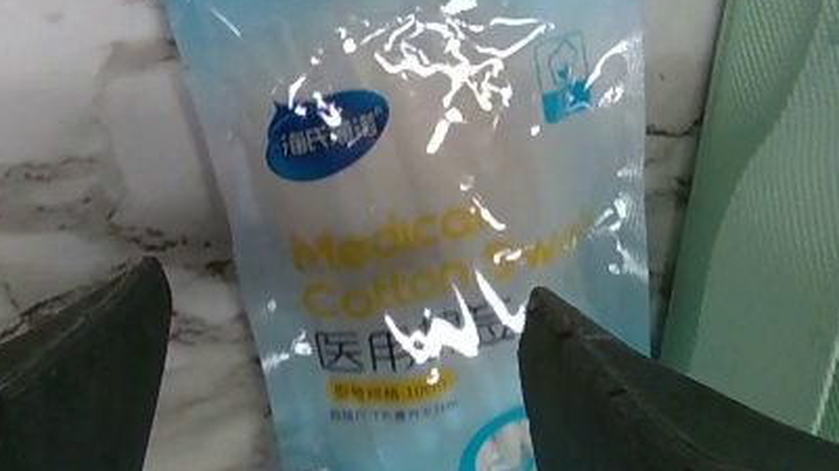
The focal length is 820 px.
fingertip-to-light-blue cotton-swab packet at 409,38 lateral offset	Right 1.5 cm
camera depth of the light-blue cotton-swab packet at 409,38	16.4 cm
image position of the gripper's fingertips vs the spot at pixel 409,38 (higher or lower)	Lower
